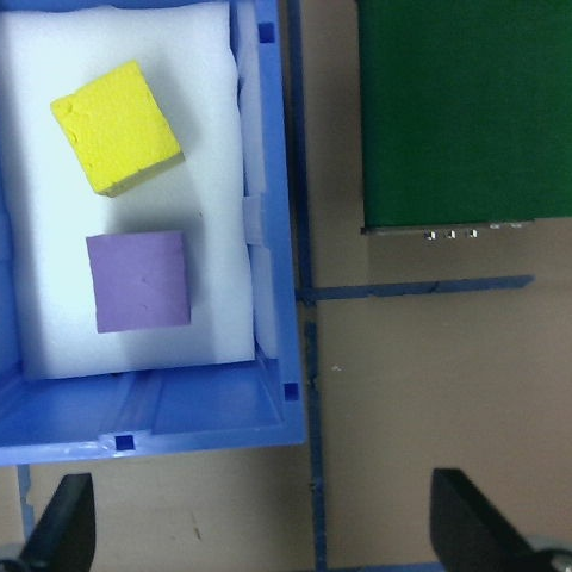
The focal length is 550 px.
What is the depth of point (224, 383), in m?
0.384
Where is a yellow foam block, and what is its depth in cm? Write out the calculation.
Location: (112, 122)
Edge pixels: (75, 153), (158, 109)
Span in pixels = √((158 − 75)² + (153 − 109)²) = 94 px
Real span ≈ 5.7 cm
Depth = focal length × real span / span in pixels = 550 × 5.7 / 94 = 33.4 cm
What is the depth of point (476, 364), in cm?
45.0
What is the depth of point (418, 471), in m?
0.459
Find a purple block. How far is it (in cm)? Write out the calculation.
Location: (138, 268)
Edge pixels: (134, 234), (143, 328)
Span in pixels = √((143 − 134)² + (328 − 234)²) = 94 px
Real span ≈ 5.9 cm
Depth = focal length × real span / span in pixels = 550 × 5.9 / 94 = 34.5 cm
